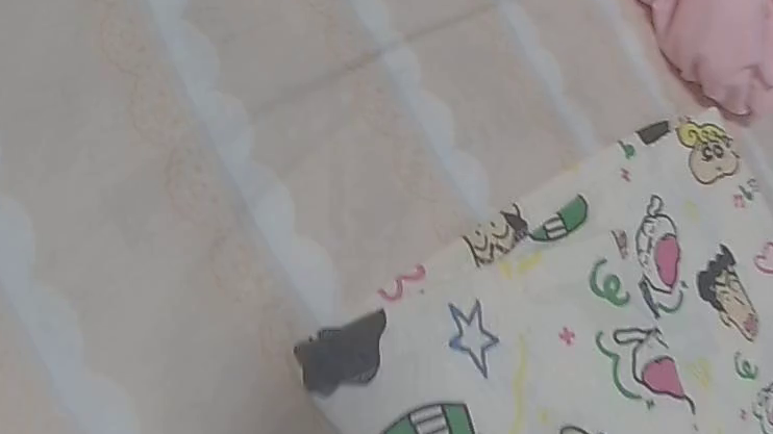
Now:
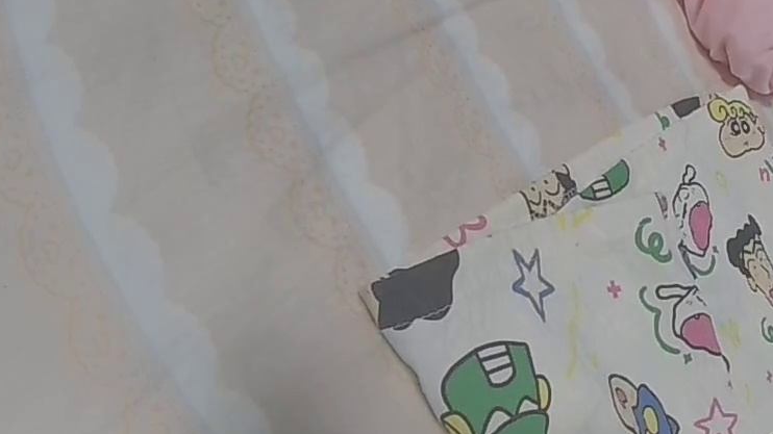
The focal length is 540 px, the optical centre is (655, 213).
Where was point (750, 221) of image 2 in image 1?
[723, 251]
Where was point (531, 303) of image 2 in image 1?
[471, 359]
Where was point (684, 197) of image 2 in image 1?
[649, 230]
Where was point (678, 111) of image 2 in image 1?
[645, 138]
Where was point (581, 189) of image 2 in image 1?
[533, 230]
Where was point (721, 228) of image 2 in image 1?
[691, 261]
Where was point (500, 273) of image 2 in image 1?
[435, 330]
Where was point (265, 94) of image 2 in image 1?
[186, 146]
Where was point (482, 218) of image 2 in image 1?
[421, 267]
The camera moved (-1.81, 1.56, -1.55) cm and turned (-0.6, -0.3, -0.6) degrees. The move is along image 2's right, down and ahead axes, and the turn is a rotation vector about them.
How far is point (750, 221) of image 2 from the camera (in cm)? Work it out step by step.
In image 1: (723, 251)
Lens distortion: small
Without the rotation = (723, 251) rotated by (0.6, 0.3, 0.6) degrees = (725, 246)
Parallax in x = 725 − 750 = -25 px
Pixels from centre = 725 − 655 = 70 px
Depth = (focal length × move right − pixels from centre × move ahead) / parallax = (540 × (-1.81) − 70 × (-1.55)) / (-25) = (-977.4 − (-108.5)) / (-25) = -868.9 / (-25) = 34.8 cm
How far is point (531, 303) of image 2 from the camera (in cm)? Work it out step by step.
In image 1: (471, 359)
Lens distortion: too large to triangulate
Depth ≈ 19.9 cm
